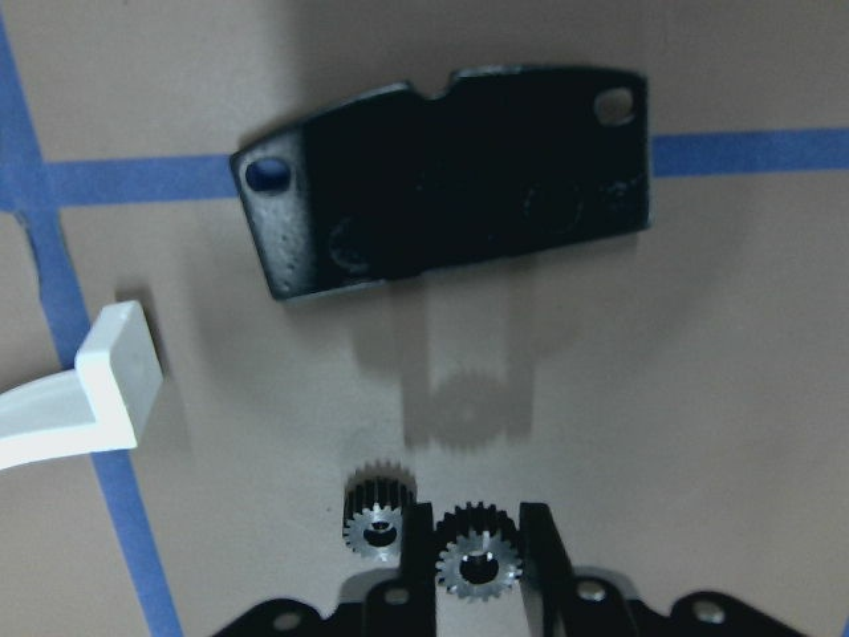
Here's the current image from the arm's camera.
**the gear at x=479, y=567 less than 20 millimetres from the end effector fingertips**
yes

